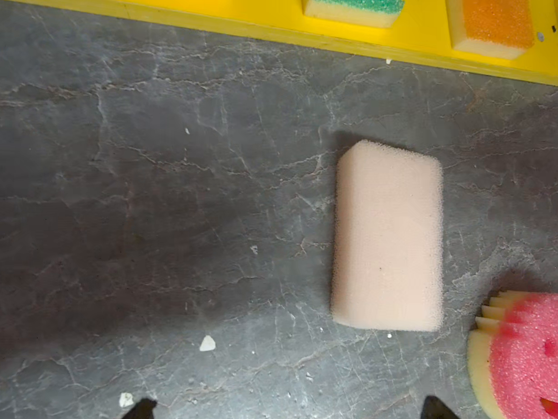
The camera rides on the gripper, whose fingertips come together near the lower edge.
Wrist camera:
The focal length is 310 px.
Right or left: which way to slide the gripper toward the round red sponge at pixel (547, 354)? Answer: Right
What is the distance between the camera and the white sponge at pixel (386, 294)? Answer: 19.3 centimeters
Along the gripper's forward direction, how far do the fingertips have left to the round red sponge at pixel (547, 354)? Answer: 10.0 centimeters
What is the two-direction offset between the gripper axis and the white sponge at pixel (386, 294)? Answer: Right: 6.4 centimeters, then down: 2.7 centimeters
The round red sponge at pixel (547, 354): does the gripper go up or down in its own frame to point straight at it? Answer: Down
